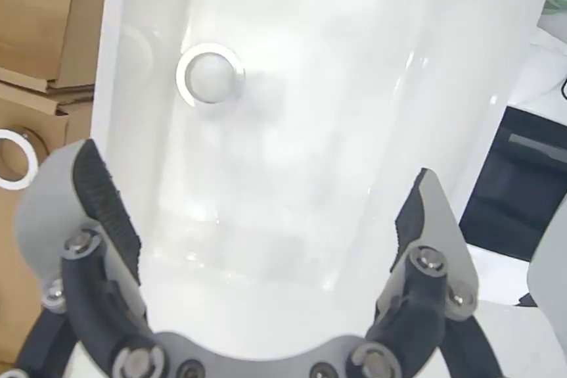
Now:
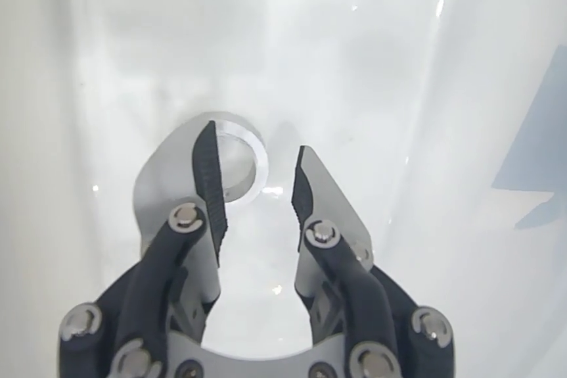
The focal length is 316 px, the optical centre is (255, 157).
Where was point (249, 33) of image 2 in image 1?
[297, 29]
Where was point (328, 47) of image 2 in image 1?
[345, 46]
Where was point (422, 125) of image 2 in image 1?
[406, 113]
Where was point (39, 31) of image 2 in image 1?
[175, 6]
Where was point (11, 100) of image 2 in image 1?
[145, 44]
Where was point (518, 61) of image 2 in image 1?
[477, 78]
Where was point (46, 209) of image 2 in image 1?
[140, 122]
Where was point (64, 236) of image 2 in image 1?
[144, 146]
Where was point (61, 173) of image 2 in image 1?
[158, 98]
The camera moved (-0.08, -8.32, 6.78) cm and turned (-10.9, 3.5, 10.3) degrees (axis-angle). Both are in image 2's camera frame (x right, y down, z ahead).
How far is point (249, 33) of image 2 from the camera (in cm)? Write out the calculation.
Match in image 1: (297, 29)
Lens distortion: small
Without the rotation = (297, 29) rotated by (10.9, -3.5, -10.3) degrees = (249, -51)
Shift in y = -51 - 33 = -84 px
Pixels from centre = -51 - 157 = -208 px
Depth = (focal length * move down - pixels from centre * move ahead) / shift = (316 * (-8.32) - (-208) * 6.78) / (-84) = (-2629.12 - (-1410.24)) / (-84) = -1218.88 / (-84) = 14.5 cm
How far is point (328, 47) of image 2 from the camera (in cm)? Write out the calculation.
Match in image 1: (345, 46)
Lens distortion: small
Without the rotation = (345, 46) rotated by (10.9, -3.5, -10.3) degrees = (304, -39)
Shift in y = -39 - 47 = -86 px
Pixels from centre = -39 - 157 = -196 px
Depth = (focal length * move down - pixels from centre * move ahead) / shift = (316 * (-8.32) - (-196) * 6.78) / (-86) = (-2629.12 - (-1328.88)) / (-86) = -1300.24 / (-86) = 15.1 cm
